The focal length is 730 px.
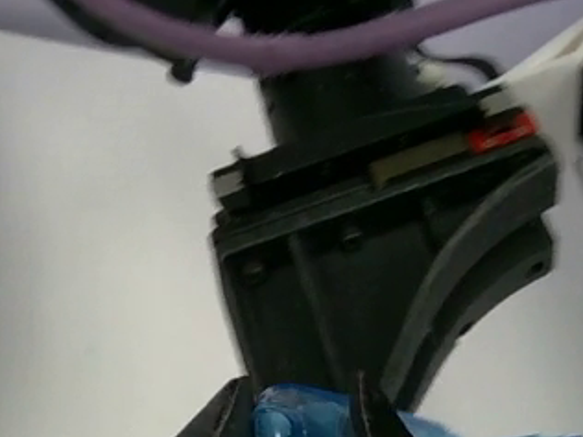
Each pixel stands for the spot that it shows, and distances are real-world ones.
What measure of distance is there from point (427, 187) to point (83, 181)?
0.468 meters

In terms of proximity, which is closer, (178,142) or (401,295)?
(401,295)

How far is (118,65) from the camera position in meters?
0.730

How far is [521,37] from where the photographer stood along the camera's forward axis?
806 mm

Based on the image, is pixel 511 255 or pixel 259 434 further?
pixel 511 255

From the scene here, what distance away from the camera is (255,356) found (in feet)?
0.663

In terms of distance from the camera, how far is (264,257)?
0.213 metres

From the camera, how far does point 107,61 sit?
2.385ft

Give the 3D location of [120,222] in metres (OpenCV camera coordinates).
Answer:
(-0.139, 0.004, 0.608)

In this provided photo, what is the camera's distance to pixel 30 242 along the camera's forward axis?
0.568 m

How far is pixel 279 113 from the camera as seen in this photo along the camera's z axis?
25.0cm

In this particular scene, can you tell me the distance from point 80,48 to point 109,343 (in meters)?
0.324

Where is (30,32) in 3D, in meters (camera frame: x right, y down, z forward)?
(-0.252, -0.179, 0.741)

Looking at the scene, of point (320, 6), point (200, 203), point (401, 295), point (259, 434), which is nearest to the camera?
point (259, 434)

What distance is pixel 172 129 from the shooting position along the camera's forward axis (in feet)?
2.282

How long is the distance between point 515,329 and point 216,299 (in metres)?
0.290

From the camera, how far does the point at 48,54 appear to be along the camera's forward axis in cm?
70.7

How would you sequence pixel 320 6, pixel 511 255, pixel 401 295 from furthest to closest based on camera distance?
pixel 320 6 → pixel 511 255 → pixel 401 295

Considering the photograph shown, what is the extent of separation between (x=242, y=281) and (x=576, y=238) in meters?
0.672

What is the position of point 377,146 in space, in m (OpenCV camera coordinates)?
(0.024, -0.020, 0.209)

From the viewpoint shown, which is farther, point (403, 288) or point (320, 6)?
point (320, 6)

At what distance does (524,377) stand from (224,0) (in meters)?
0.497

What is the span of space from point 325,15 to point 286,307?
10.4 centimetres
